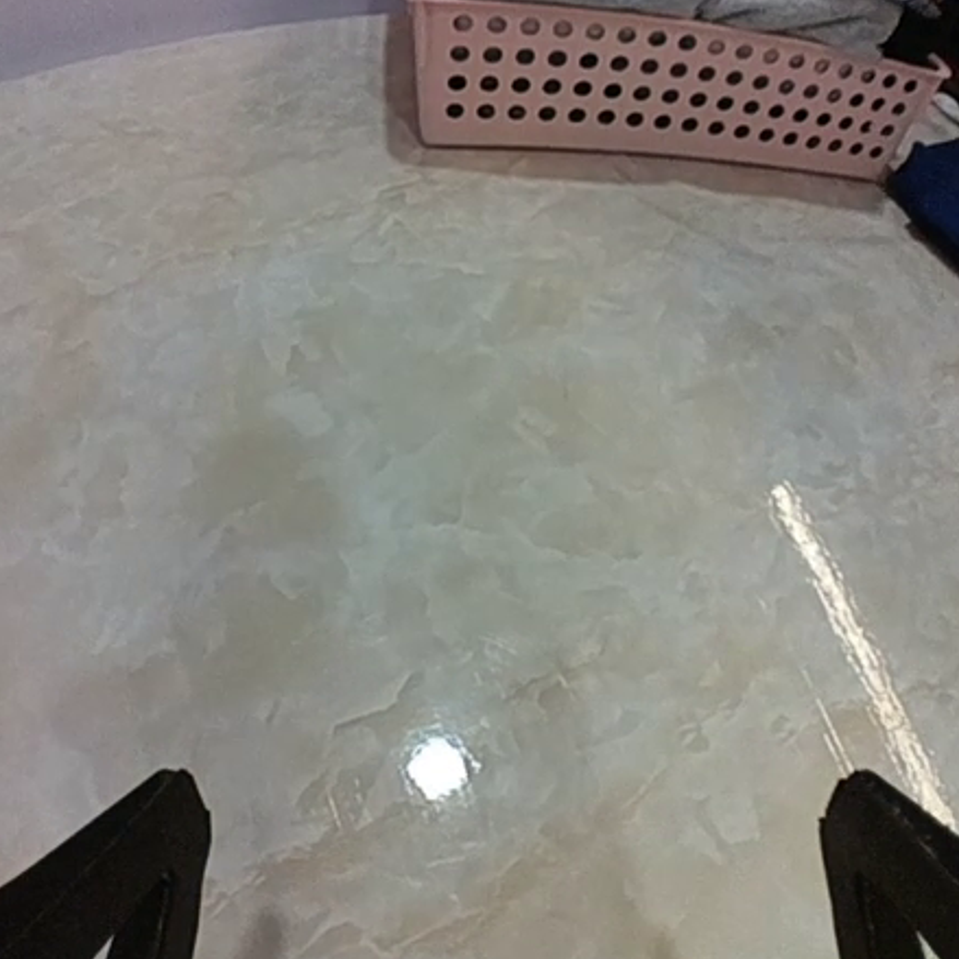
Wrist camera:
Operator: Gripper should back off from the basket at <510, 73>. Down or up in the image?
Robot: down
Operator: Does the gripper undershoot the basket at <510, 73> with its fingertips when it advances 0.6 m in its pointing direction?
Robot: No
